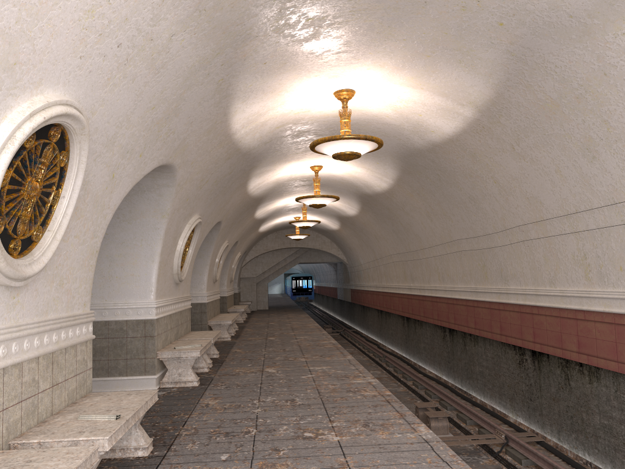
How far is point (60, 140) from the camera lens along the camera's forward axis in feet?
12.4

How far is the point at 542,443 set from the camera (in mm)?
7720

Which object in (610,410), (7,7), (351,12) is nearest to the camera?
(7,7)

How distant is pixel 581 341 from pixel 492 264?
9.07ft

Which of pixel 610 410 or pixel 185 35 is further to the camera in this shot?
pixel 610 410

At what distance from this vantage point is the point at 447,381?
12483 millimetres

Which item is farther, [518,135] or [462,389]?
[462,389]

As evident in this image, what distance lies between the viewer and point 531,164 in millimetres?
6995

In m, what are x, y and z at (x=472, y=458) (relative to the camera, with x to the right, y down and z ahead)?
(2.27, 3.18, 7.68)

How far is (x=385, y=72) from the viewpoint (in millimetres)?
6738

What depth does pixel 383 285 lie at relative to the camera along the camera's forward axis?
62.6ft

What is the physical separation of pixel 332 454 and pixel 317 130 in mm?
5952

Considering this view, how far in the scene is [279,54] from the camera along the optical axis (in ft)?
18.7

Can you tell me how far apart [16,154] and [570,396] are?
721cm

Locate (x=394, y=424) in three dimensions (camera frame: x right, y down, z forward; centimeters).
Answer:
(82, 188, 538)

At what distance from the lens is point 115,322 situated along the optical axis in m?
7.60

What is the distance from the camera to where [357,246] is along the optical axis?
2175cm

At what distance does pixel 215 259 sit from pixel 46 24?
11980 millimetres

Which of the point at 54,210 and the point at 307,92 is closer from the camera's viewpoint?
the point at 54,210

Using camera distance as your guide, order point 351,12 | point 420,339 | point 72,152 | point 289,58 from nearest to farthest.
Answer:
point 72,152
point 351,12
point 289,58
point 420,339

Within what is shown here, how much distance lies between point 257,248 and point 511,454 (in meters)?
19.9

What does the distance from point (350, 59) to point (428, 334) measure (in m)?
9.47

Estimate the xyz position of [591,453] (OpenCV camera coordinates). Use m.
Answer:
(3.57, 2.80, 6.93)
